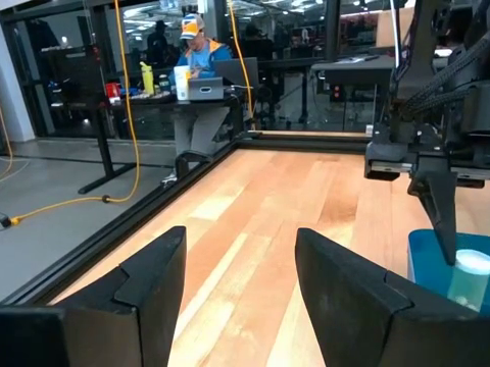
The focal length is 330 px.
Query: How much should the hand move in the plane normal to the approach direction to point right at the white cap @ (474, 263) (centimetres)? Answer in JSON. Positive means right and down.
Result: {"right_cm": 18.7, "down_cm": 8.4}
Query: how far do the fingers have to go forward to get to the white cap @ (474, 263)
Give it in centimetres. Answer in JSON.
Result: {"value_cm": 11.7}
